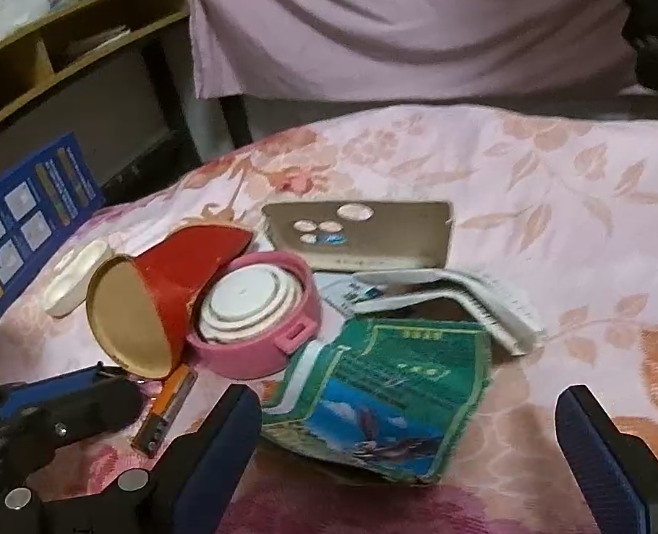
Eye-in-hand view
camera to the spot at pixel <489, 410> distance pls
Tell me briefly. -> Maybe 13.2 cm.
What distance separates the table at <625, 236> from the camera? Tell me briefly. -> Somewhere near 16.3 cm.
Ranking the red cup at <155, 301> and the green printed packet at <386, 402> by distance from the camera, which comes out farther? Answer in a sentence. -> The farther one is the red cup.
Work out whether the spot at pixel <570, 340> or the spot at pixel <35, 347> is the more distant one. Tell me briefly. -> the spot at pixel <35, 347>
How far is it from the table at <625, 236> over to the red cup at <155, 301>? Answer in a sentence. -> The distance is about 19.6 cm.
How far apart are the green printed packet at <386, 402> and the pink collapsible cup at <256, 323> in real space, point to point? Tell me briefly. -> Approximately 5.9 cm.
